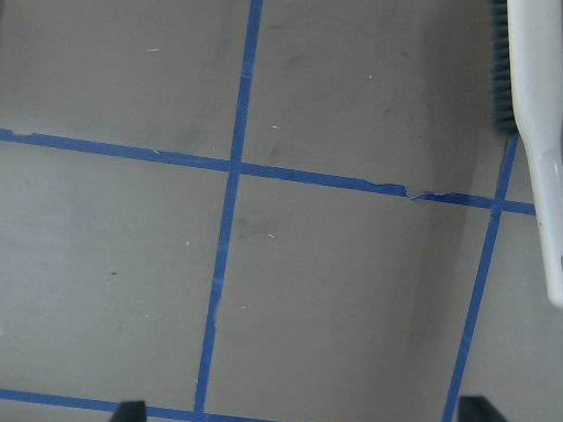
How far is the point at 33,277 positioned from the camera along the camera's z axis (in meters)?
0.444

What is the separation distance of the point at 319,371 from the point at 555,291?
212 millimetres

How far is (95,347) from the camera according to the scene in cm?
45.8

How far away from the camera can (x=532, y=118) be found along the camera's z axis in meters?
0.398

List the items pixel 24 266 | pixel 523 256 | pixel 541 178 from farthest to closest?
pixel 523 256, pixel 24 266, pixel 541 178

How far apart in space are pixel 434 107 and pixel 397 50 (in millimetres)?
58

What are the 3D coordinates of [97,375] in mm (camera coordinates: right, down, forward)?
(-171, 153, 463)

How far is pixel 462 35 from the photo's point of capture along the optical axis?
43.9 centimetres

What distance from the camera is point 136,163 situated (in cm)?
43.5

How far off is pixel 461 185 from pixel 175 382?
316 millimetres

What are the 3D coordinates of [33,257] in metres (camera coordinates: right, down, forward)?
(-0.219, 0.041, 0.442)

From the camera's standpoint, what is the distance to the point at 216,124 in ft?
1.429

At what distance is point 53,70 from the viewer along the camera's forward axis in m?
0.420

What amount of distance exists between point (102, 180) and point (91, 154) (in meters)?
0.024

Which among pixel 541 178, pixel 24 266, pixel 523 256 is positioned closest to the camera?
pixel 541 178

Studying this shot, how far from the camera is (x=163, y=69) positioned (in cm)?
42.5

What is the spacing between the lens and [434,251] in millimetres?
466

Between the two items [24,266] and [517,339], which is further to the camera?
[517,339]

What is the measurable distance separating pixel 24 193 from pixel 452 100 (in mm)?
376

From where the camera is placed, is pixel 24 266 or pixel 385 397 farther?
pixel 385 397

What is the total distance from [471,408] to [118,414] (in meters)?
0.095

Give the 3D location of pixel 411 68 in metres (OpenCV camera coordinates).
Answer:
(0.110, -0.120, 0.440)
